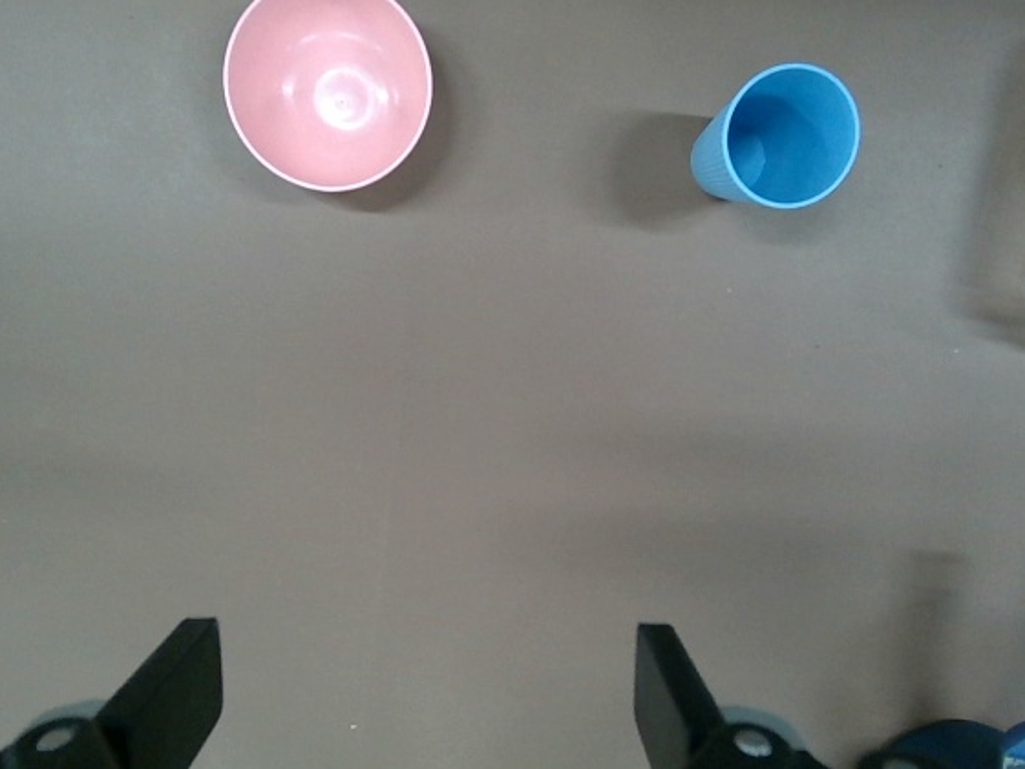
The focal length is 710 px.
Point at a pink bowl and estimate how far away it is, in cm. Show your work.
Pixel: (327, 72)
Edge pixels: (250, 5), (404, 158)
Apparent span = sqrt((404 - 250)^2 + (158 - 5)^2) = 217 px
Real span: about 13.8 cm
Depth = focal length * real span / apparent span = 710 * 13.8 / 217 = 45.2 cm
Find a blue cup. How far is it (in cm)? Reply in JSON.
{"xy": [779, 148], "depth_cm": 49.4}
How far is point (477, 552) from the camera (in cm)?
56.8
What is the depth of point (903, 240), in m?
0.529
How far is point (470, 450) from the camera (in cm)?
55.4
